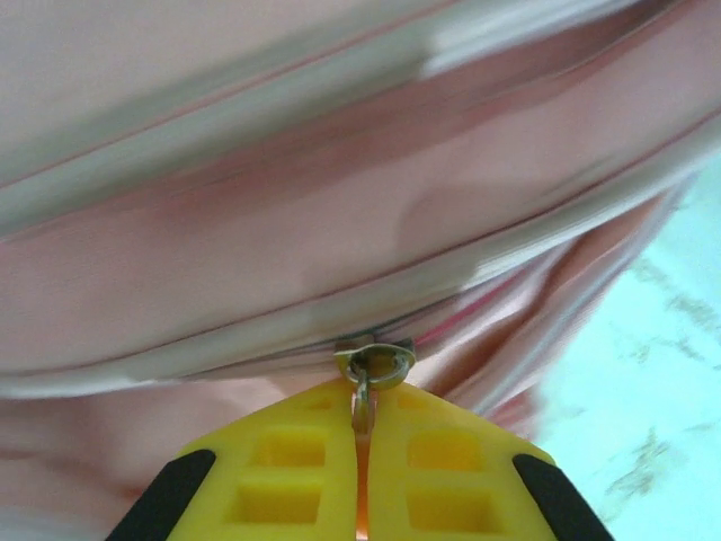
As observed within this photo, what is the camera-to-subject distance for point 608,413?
0.717 feet

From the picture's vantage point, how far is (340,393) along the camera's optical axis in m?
0.084

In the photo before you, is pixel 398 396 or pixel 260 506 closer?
pixel 260 506

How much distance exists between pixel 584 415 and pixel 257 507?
0.663 ft

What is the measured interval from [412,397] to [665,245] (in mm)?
212

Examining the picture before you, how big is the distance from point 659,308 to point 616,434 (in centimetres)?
6.8

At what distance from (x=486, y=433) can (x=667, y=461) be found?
221mm

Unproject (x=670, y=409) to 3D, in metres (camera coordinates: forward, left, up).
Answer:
(0.226, -0.162, -0.073)

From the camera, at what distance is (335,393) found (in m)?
0.084

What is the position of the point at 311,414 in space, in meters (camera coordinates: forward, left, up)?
(0.077, 0.008, -0.026)

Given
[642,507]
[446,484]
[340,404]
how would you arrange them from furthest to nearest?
[642,507]
[340,404]
[446,484]

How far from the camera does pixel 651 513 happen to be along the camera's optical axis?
22.2 centimetres

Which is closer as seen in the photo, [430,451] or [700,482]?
[430,451]

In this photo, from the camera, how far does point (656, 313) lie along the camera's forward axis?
0.740ft

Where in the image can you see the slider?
(379, 365)

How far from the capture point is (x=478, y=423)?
73 mm

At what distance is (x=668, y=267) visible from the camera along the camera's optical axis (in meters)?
0.228

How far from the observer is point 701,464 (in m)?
0.229
